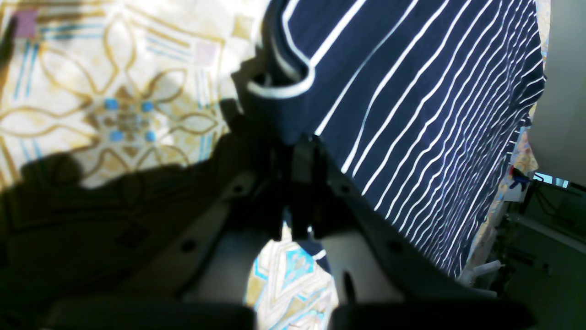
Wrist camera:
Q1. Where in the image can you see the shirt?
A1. (412,114)

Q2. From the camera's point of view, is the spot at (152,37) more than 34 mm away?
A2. yes

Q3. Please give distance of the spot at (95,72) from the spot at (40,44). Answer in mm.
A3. Estimated: 11 mm.

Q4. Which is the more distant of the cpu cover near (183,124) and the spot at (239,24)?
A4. No cpu cover in view, so I can't say.

